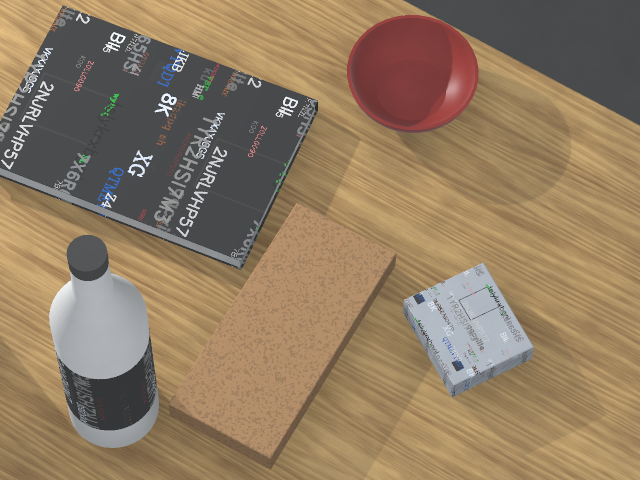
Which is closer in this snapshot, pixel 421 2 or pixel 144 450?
pixel 144 450

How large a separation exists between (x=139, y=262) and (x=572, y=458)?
1.340ft

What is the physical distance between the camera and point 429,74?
2307mm

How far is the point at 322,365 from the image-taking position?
2160 millimetres

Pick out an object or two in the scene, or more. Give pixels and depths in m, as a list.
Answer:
- bowl [412,73]: 2.307 m
- box [467,329]: 2.175 m

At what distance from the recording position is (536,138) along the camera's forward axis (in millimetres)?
2284

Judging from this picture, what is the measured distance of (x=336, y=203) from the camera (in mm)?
2255

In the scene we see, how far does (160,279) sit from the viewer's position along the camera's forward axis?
2.223 meters

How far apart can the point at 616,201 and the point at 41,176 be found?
50.2 centimetres

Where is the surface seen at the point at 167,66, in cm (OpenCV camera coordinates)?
(-13.5, -15.4, 229.1)

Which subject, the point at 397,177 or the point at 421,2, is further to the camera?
the point at 421,2

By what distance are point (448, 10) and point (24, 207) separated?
1048 millimetres

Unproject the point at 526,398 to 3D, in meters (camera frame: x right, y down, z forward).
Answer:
(0.174, 0.134, 2.177)

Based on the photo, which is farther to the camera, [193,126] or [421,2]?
[421,2]

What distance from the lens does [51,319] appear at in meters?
1.998

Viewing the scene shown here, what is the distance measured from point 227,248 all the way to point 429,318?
18.5cm

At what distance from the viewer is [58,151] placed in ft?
7.394

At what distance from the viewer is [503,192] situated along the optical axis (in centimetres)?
226.1
